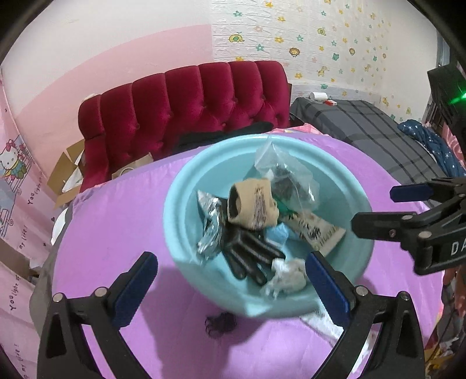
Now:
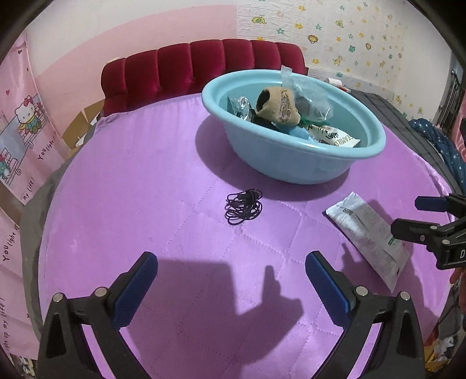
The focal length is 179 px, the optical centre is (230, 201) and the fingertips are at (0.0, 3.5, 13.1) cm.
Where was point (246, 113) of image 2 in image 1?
[216, 223]
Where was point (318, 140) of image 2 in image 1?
[299, 235]
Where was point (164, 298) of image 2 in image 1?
out of view
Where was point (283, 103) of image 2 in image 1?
[258, 205]
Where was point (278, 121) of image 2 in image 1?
[253, 229]
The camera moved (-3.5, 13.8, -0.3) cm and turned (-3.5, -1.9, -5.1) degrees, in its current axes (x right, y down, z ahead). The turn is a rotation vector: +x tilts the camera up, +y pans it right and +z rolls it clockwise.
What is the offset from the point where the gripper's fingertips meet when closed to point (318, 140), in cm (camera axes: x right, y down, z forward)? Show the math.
In image 1: (299, 235)
Lens distortion: too large to triangulate
Depth by eye ≈ 24.8 cm
Right of the camera ≈ 14.1 cm
Down from the camera ≈ -9.8 cm
From the fingertips = (right, down, depth) − fingertips = (14.1, -9.8, 24.8) − (0.0, 3.5, 13.1) = (14.1, -13.3, 11.7) cm
Is that point where the fingertips would close? no
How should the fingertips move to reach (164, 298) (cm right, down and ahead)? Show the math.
In image 1: out of view, so can't triangulate
Depth by eye ≈ 14.9 cm
Right of the camera ≈ -6.4 cm
Down from the camera ≈ 9.5 cm
From the fingertips = (right, down, depth) − fingertips = (-6.4, 9.5, 14.9) − (0.0, 3.5, 13.1) = (-6.4, 6.0, 1.8) cm
Is that point where the fingertips would close? no
